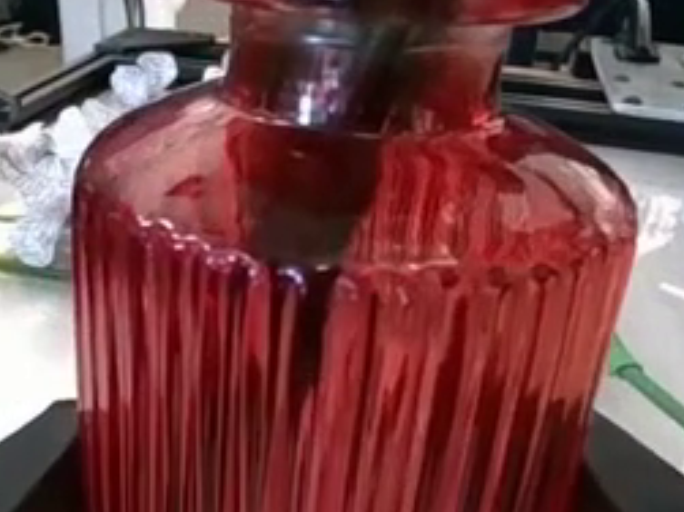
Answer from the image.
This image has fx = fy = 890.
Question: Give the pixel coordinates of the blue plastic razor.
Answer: I can't see the blue plastic razor here.

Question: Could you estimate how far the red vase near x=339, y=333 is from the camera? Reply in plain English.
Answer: Seen from the camera, the red vase near x=339, y=333 lies at a depth of 2.7 inches.

